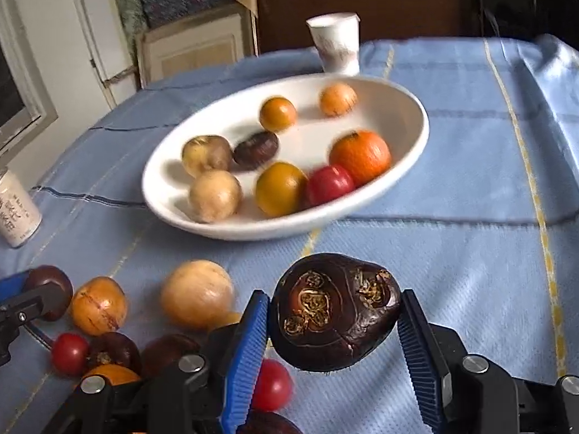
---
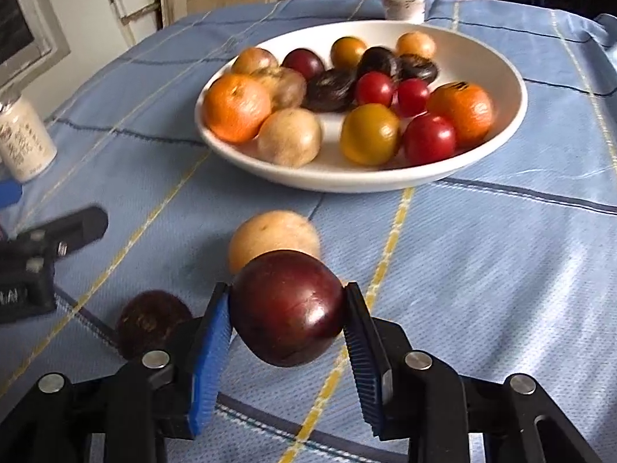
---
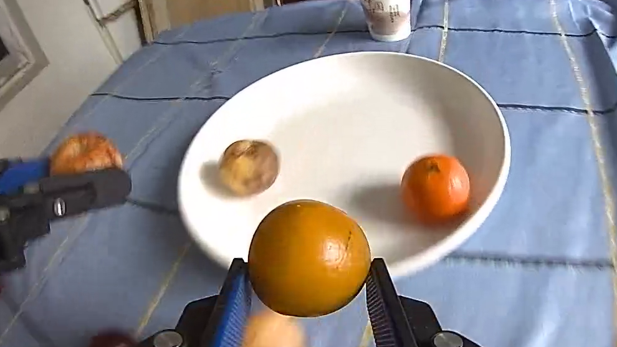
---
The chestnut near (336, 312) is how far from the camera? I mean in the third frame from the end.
0.110 metres.
